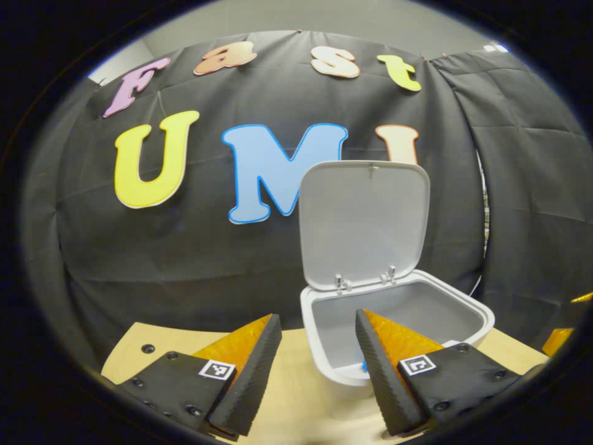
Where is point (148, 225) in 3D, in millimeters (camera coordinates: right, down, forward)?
(-469, 6, 497)

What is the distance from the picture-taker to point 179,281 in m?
0.529

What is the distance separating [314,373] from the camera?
32.1 cm

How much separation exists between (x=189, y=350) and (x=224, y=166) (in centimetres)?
61.4

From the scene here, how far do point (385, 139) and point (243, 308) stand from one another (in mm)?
821

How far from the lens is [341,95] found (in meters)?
0.582

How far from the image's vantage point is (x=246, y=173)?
0.549m

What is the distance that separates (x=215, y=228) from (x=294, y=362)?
461 mm

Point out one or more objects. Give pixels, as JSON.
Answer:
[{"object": "crumpled paper", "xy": [365, 367]}]

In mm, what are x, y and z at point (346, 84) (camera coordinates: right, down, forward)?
(177, -616, 580)

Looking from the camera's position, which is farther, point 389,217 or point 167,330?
point 167,330

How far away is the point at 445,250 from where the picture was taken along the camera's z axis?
2.211 ft

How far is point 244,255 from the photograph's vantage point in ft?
1.845

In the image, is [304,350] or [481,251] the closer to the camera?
[304,350]

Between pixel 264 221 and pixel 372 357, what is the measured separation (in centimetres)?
51.2

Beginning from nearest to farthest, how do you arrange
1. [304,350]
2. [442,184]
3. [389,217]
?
1. [389,217]
2. [304,350]
3. [442,184]

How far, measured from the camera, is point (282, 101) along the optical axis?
0.553 m

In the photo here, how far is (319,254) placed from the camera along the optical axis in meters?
0.275
